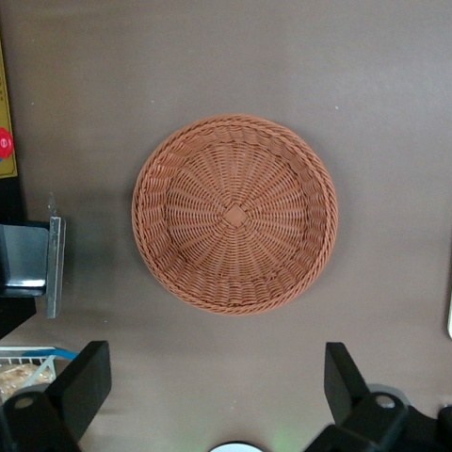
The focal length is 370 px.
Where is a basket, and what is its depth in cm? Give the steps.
Location: (235, 200)
Edges: (163, 142), (307, 287)
Apparent size = √((307 - 163)² + (287 - 142)²) = 204 px
True size ≈ 29.1 cm
Distance = focal length × true size / apparent size = 370 × 29.1 / 204 = 52.8 cm
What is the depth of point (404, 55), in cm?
50.0
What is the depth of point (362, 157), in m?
0.539
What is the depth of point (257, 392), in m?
0.663
